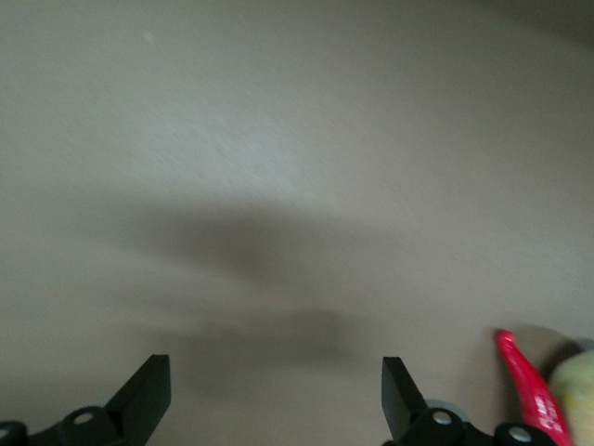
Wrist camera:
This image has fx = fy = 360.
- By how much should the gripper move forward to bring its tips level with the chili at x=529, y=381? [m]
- Approx. 0.05 metres.
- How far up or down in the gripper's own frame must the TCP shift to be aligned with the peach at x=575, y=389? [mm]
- The gripper should go 38 millimetres down.
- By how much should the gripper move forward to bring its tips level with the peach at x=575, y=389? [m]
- Approx. 0.05 metres.
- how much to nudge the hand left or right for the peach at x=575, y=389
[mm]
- Just about 174 millimetres right.
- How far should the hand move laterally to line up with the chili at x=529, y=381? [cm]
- Best guess: 15 centimetres right.
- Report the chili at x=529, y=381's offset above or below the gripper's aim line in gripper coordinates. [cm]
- You'd move 4 centimetres down.
